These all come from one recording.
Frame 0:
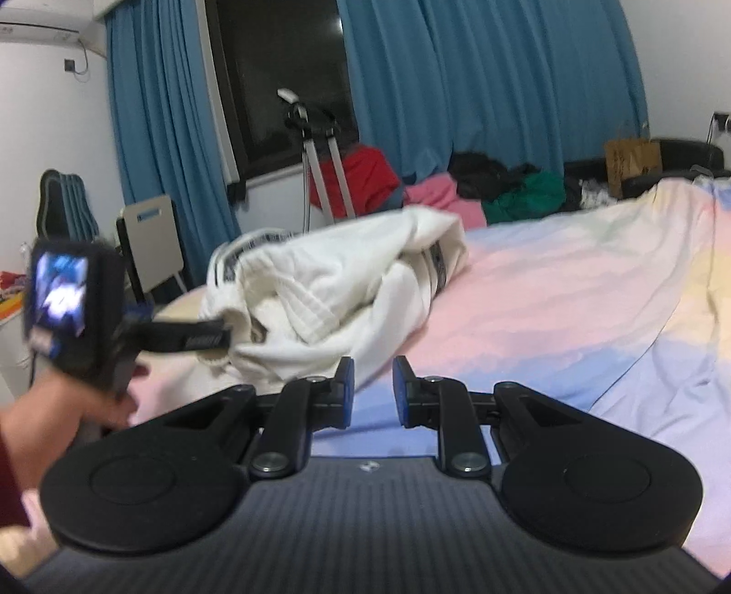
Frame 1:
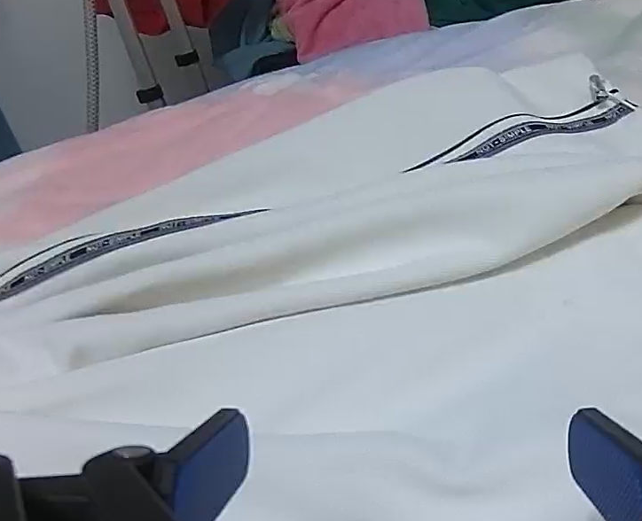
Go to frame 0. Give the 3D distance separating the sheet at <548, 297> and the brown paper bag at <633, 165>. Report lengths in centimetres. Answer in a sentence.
Going straight from the sheet at <548, 297> to the brown paper bag at <633, 165> covers 124.4cm.

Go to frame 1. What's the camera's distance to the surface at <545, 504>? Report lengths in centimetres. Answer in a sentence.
In camera coordinates, the surface at <545, 504> has a depth of 21.5cm.

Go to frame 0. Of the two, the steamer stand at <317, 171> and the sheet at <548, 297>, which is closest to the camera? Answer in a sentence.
Of the steamer stand at <317, 171> and the sheet at <548, 297>, nearest the camera position is the sheet.

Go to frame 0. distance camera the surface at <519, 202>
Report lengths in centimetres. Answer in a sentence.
The surface at <519, 202> lies at roughly 108.1cm from the camera.

